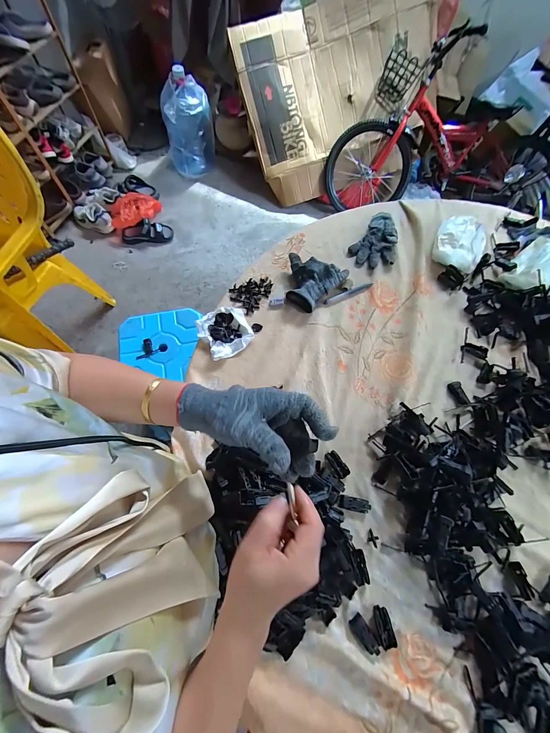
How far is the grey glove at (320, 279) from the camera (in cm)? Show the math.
Edges: (288, 256), (348, 277)
Real span across the view: about 13.2 cm
Span in the image = sqrt((348 - 288)^2 + (277 - 256)^2) = 64 px
Focal length: about 290 px
Depth = focal length * real span / span in the image = 290 * 13.2 / 64 = 59.8 cm
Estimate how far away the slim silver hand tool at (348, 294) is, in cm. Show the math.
Edges: (324, 304), (372, 283)
Real span across the view: about 11.4 cm
Span in the image = sqrt((372 - 324)^2 + (304 - 283)^2) = 52 px
Depth = focal length * real span / span in the image = 290 * 11.4 / 52 = 63.6 cm
